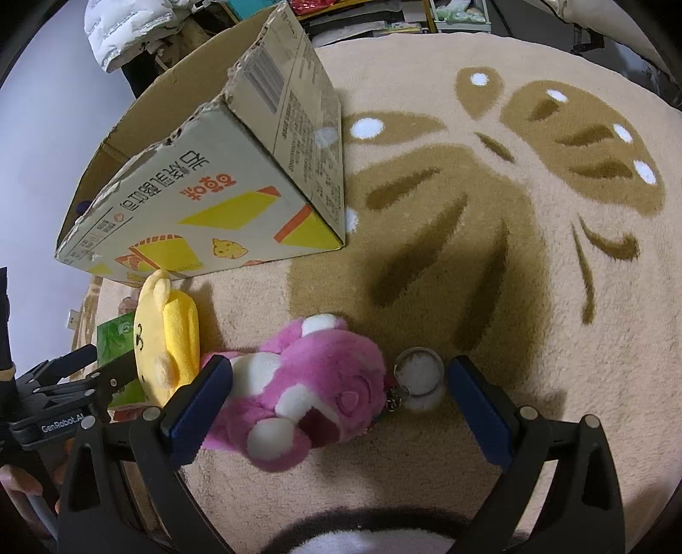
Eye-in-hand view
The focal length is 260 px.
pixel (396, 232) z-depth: 0.141 m
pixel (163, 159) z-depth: 0.067 m
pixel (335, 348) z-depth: 0.097 m
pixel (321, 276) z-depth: 0.150 m
